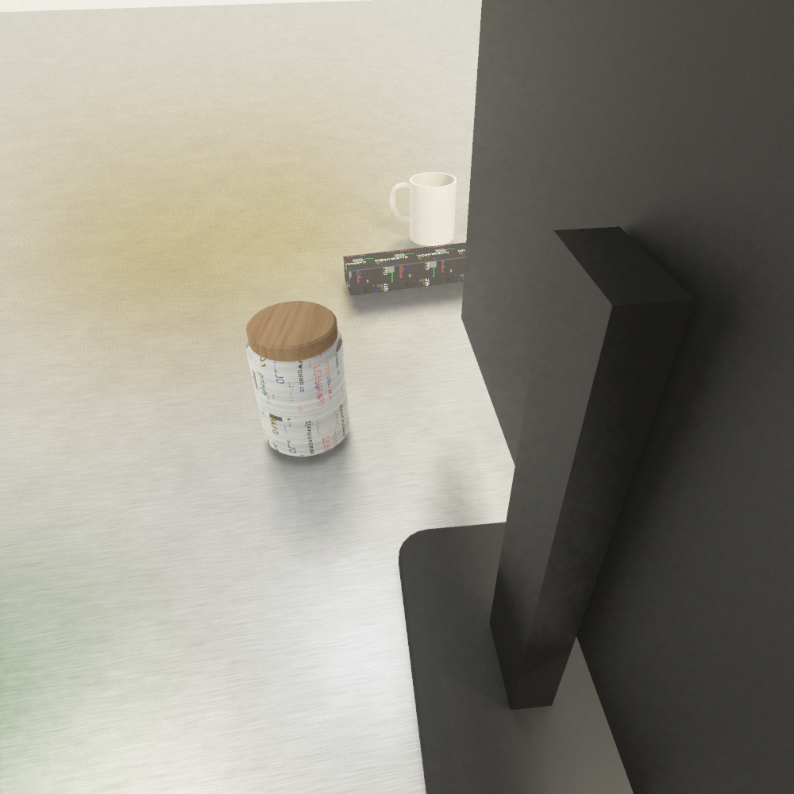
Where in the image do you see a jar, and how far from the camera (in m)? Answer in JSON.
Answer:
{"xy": [298, 377], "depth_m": 0.455}

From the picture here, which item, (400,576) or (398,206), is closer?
(400,576)

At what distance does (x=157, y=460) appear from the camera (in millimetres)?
515

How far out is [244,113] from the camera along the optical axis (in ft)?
5.039

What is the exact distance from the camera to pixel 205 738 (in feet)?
1.102

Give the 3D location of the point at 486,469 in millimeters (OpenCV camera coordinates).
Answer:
(78, 64, 501)

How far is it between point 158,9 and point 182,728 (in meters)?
4.766

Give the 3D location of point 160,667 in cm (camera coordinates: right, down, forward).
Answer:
(-15.2, 17.4, 36.9)

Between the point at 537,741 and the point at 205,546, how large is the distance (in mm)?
268

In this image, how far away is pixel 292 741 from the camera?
0.334m

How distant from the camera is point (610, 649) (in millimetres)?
252

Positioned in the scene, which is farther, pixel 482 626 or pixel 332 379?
pixel 332 379

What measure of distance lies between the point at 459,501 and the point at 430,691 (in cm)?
16.0

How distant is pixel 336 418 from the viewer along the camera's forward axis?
1.646 ft

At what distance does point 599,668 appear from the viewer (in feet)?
0.872

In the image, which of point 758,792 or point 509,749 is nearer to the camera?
point 758,792

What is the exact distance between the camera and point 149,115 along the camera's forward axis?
153.0 centimetres

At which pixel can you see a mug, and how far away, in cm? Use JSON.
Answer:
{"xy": [429, 207], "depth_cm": 82.7}

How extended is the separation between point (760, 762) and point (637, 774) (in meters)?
0.093
